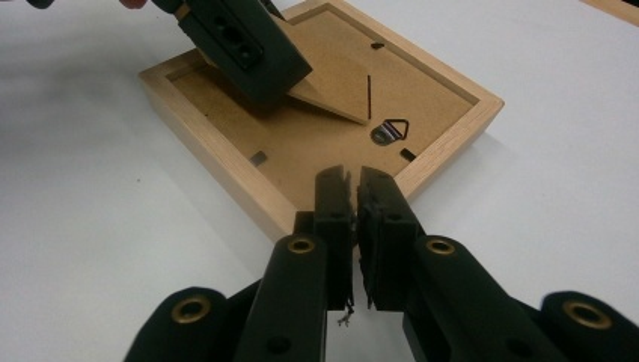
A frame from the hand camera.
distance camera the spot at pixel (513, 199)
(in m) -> Roughly 0.159 metres from the viewpoint.
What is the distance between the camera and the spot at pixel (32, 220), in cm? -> It's about 13.3 centimetres away.
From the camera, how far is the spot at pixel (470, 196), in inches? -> 6.2 inches or so.
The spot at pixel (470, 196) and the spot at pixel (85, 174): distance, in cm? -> About 18.0 centimetres.
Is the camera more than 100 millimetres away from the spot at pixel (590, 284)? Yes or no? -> Yes
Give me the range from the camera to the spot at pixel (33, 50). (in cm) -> The spot at pixel (33, 50) sits about 18.9 centimetres away.
